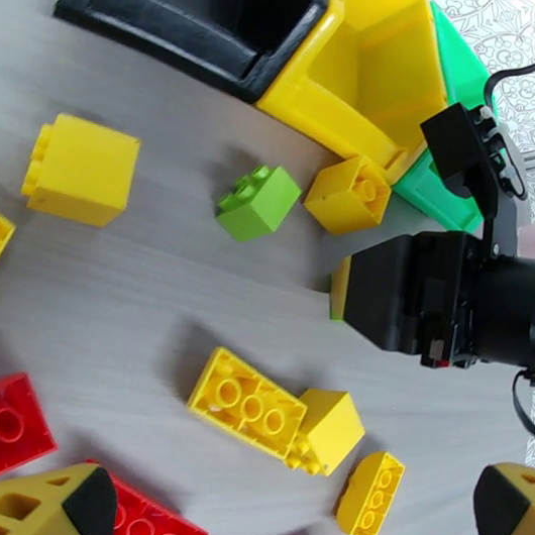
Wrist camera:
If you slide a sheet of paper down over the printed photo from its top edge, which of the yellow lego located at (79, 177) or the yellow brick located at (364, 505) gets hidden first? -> the yellow lego
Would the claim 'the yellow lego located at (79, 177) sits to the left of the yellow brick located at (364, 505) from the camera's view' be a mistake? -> no
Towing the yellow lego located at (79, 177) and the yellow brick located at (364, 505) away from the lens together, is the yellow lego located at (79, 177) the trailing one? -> yes
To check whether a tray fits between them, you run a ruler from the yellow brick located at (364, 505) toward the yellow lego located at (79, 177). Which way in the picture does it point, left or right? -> left
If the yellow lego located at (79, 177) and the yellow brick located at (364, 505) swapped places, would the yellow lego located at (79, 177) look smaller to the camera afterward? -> yes
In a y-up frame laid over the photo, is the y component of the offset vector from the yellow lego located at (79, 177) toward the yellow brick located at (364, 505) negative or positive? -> negative
